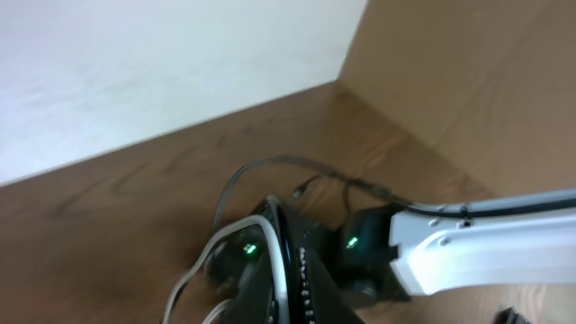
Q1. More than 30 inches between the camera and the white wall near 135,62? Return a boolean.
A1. False

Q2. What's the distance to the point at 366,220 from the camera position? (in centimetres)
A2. 28.1 centimetres

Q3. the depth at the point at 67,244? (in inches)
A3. 18.1 inches

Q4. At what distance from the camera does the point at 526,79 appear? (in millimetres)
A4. 688 millimetres

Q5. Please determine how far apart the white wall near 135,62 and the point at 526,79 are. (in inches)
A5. 33.8 inches

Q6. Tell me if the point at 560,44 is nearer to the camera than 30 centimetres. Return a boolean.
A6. False

